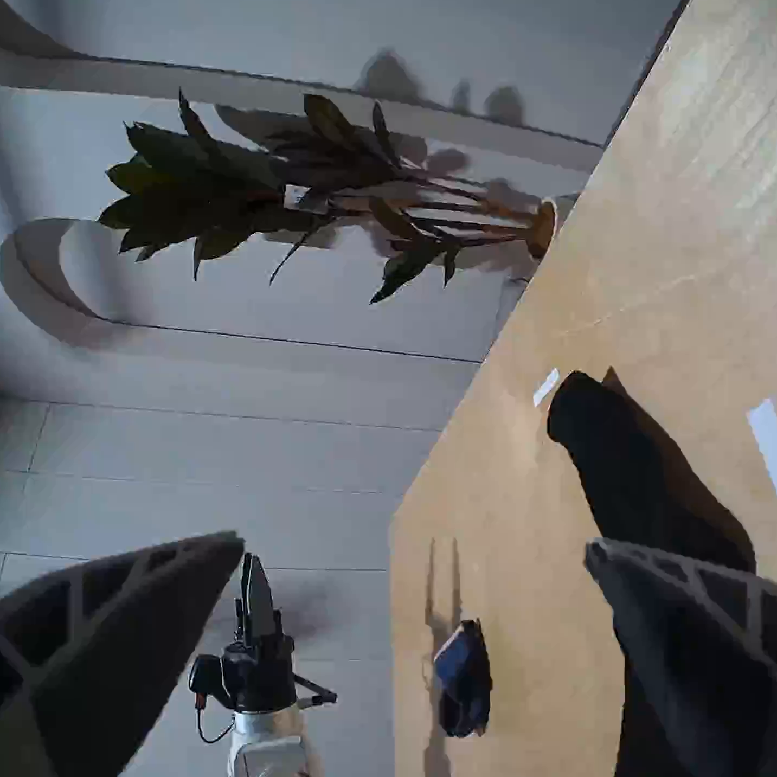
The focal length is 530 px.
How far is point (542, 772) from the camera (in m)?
0.360
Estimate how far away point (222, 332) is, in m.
2.538
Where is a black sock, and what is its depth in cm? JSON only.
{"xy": [626, 460], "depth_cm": 28.3}
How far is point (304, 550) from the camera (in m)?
2.531
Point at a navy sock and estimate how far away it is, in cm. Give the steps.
Location: (458, 677)
Edge pixels: (457, 625), (468, 736)
Size in the image = sqrt((468 - 457)^2 + (736 - 625)^2) = 112 px
Real size ≈ 10.1 cm
Depth = focal length * real size / size in the image = 530 * 10.1 / 112 = 47.8 cm
